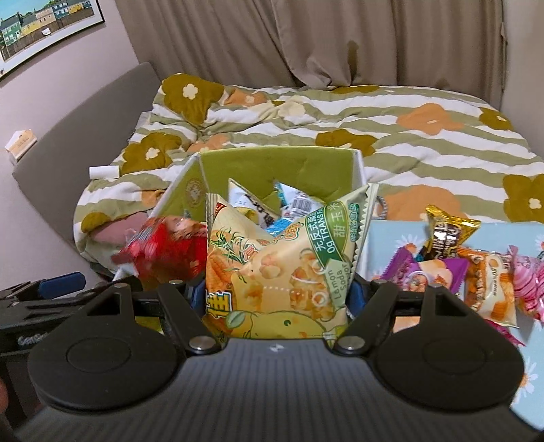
What is the distance between the camera and the surface at (432, 127) in centimeters? Leave out the unit.
78
Range to the surface at (306, 128) in centimeters? Leave out the unit.
95
is the surface at (341, 205) further away than 20 centimetres from cam
Write 1 for yes and 0 for no.
0
